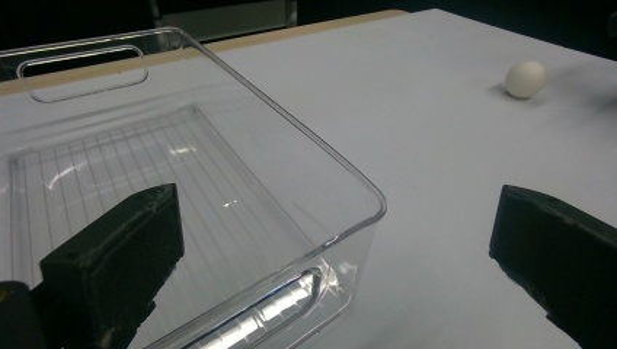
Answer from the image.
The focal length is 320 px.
(1) Could you check if the ball at (526, 80) is closer to the camera than 0.6 m?
Solution: yes
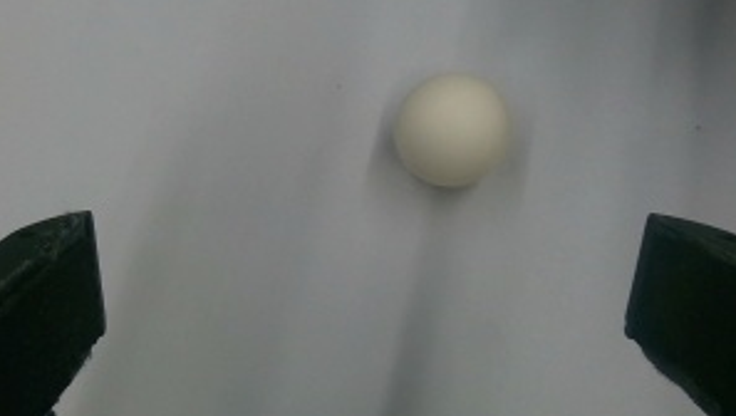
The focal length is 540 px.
(2) Could you check if the ball at (454, 127) is closer to the camera than 0.41 m?
Solution: yes
